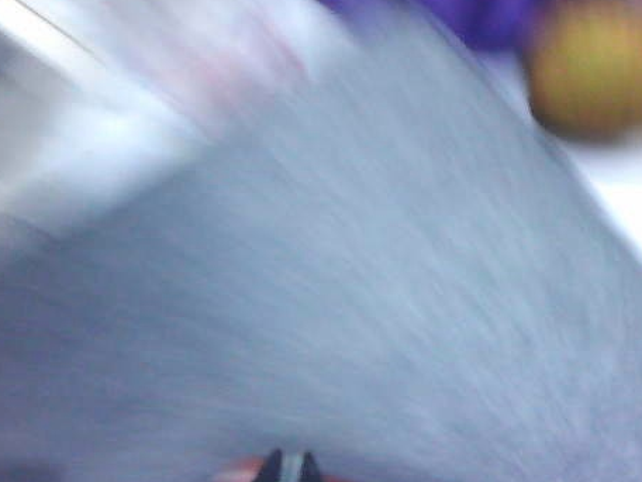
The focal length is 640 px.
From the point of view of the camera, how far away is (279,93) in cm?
27.9

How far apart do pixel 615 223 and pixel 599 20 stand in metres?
0.085

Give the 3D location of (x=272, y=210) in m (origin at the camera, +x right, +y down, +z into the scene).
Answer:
(-0.020, -0.012, 0.261)

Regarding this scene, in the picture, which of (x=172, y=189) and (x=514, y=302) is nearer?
(x=514, y=302)

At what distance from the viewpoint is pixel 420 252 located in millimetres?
247

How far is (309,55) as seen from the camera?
11.27 inches

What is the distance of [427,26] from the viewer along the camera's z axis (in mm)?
285

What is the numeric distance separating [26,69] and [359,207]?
173 mm

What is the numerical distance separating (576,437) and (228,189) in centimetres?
16.1

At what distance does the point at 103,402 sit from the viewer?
24.8cm

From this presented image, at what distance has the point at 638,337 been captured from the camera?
22.9 cm

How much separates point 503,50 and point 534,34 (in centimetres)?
1.6

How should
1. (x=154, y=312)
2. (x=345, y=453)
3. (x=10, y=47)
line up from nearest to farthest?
(x=345, y=453) < (x=154, y=312) < (x=10, y=47)

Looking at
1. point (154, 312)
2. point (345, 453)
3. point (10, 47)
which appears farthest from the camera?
point (10, 47)

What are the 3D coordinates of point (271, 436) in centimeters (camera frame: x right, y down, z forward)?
(-1.8, 7.0, 23.5)

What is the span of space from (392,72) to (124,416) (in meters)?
0.176

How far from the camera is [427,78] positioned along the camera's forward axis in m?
0.274

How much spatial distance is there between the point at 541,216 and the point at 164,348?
155 millimetres

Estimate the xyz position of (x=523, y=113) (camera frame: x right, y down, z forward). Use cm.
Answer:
(8.7, -5.5, 26.9)

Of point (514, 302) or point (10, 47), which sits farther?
point (10, 47)

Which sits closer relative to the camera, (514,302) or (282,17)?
(514,302)

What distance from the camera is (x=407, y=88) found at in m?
0.273

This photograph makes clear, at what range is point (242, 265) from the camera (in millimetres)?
255
